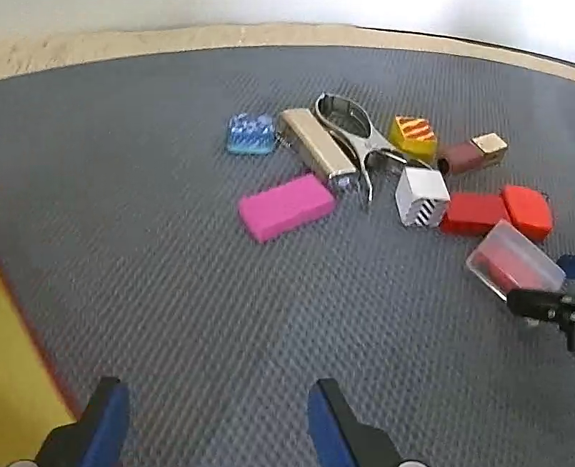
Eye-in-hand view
The point at column 521, row 192: more than 10 cm from the lens or not?

Yes

Which would the camera see as farther away: the point at column 394, row 32 or the point at column 104, row 142?

The point at column 394, row 32

What's nearer the camera in this picture, the point at column 252, row 190 or the point at column 108, row 435?

The point at column 108, row 435

Okay, the point at column 528, row 7 versus the point at column 281, row 50: which one's closer to the camera?

The point at column 281, row 50

